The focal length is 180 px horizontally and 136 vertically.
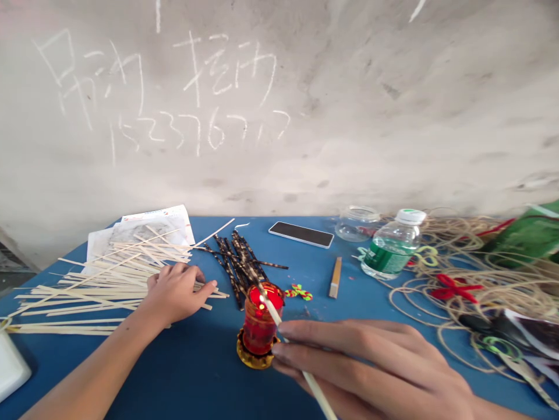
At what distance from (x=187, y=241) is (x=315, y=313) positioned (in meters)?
0.350

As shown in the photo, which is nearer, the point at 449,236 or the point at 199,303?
the point at 199,303

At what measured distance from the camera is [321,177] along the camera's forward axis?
0.640 metres

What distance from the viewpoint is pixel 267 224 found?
59.3 cm

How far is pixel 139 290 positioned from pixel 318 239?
1.465 feet

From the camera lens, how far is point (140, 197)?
575mm

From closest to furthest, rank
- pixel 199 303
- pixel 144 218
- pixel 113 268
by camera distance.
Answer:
pixel 199 303 < pixel 113 268 < pixel 144 218

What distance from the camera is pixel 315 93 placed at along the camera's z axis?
1.601 ft

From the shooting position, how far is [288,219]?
2.137 ft

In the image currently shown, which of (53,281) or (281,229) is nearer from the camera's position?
(53,281)

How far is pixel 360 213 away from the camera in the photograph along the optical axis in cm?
51.1

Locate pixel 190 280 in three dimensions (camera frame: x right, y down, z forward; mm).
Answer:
(-143, 154, 271)

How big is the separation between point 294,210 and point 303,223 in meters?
0.096

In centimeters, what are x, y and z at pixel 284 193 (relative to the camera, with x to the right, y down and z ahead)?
(1.1, -7.5, 65.1)

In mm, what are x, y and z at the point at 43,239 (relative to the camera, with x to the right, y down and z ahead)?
(-1112, 193, 609)

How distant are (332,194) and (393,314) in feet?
1.458

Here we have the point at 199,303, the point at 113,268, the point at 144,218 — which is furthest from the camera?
the point at 144,218

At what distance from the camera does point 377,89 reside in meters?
0.511

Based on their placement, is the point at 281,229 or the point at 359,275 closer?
the point at 359,275

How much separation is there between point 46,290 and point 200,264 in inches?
11.61

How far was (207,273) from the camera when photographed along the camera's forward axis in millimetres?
368

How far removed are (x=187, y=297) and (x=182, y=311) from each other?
0.077 feet

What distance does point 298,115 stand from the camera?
51.1 centimetres
